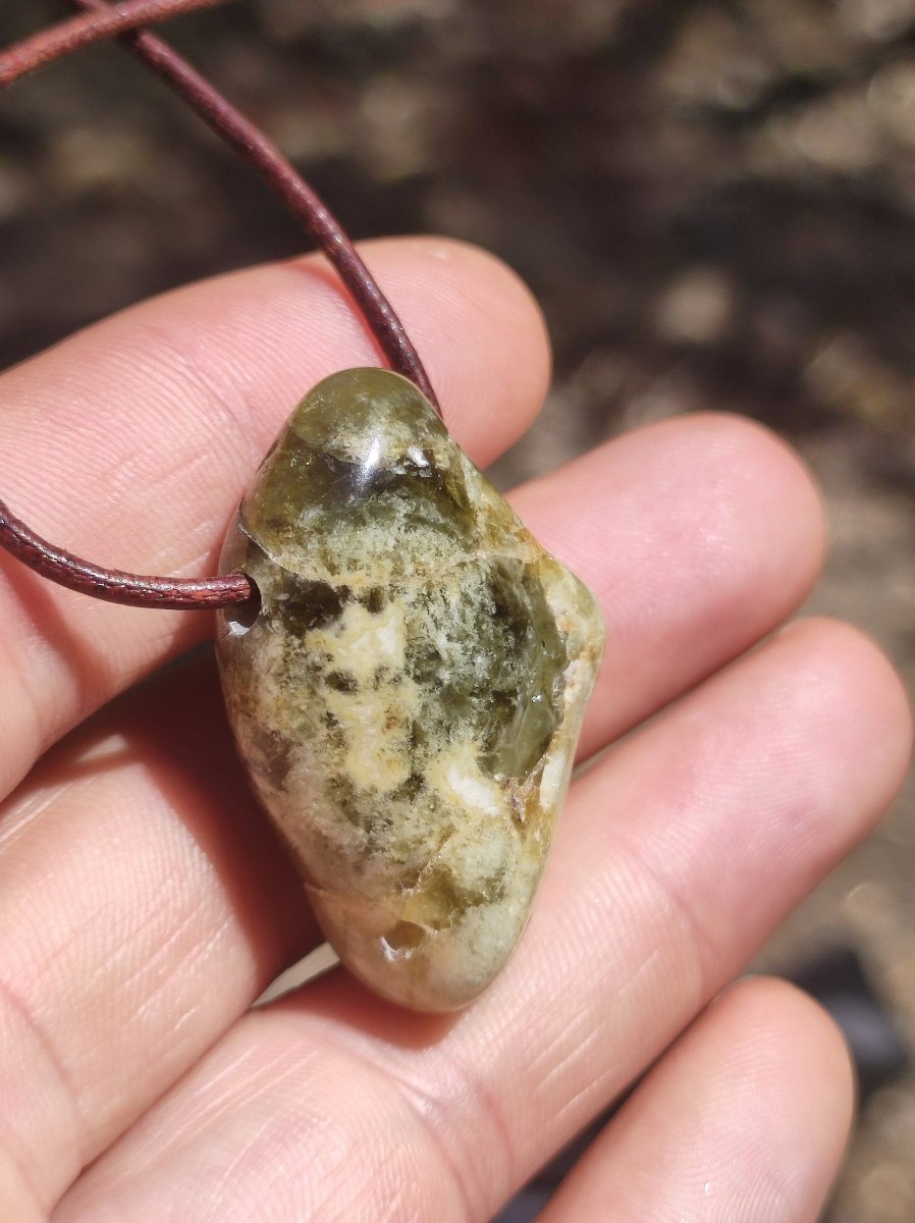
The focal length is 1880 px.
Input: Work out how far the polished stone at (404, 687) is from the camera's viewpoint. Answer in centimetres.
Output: About 12.5 centimetres from the camera.
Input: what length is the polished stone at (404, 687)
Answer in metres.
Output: Around 0.043 metres long.
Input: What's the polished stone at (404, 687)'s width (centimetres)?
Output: Just about 2.5 centimetres.
